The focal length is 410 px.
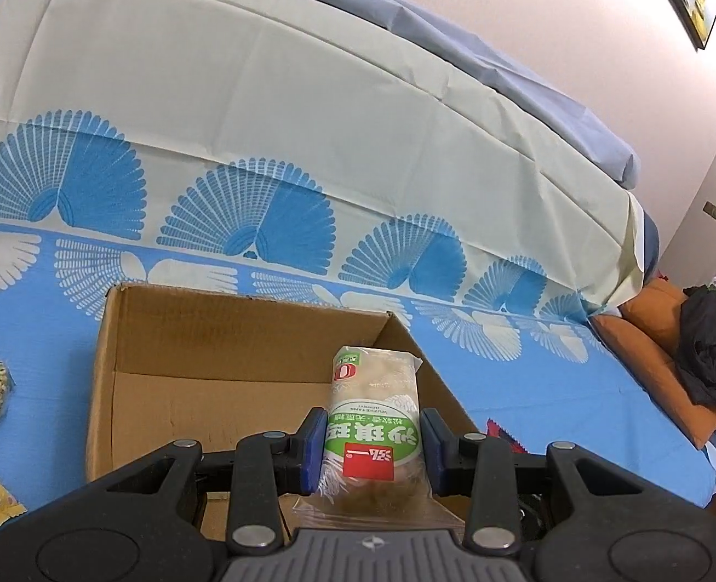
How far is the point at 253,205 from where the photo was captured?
581mm

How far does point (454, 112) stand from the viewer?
665 mm

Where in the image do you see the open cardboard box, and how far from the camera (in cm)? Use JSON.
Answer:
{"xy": [179, 336], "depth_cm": 34.2}

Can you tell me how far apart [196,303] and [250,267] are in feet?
0.937

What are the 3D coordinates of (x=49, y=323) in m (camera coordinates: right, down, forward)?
(-0.361, 0.030, 0.371)

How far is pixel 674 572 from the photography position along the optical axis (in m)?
0.034

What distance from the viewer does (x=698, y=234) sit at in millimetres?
2166

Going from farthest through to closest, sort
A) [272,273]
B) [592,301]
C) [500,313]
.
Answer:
[592,301], [500,313], [272,273]

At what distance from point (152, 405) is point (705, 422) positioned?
1247 mm

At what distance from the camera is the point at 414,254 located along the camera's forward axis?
751 mm

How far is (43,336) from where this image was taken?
1.158ft

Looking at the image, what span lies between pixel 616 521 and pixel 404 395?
0.308ft

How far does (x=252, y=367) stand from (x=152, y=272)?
23.9cm

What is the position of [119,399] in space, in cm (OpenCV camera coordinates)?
(-21.8, 9.3, 31.3)

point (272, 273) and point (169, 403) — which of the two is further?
point (272, 273)

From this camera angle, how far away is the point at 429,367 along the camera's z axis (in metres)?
0.374

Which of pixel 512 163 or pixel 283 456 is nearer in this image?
pixel 283 456

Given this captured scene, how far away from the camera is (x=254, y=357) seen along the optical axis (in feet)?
1.283
